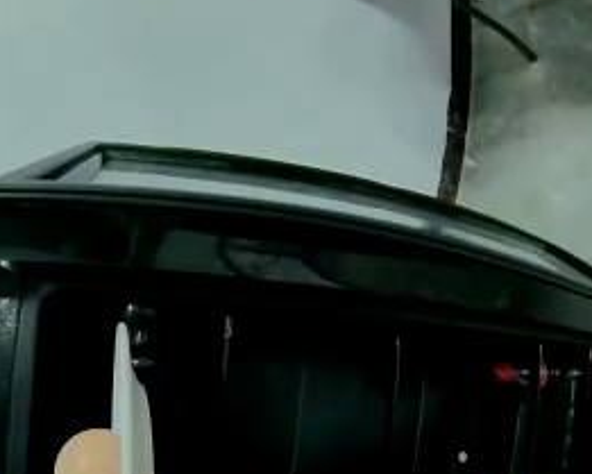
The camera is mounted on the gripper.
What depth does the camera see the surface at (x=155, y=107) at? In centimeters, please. 76.6 cm
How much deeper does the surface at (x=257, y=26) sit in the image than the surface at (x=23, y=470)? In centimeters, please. 69.9 cm
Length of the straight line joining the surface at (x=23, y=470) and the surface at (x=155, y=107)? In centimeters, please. 79.8 cm
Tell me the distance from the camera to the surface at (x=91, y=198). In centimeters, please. 16.2 cm
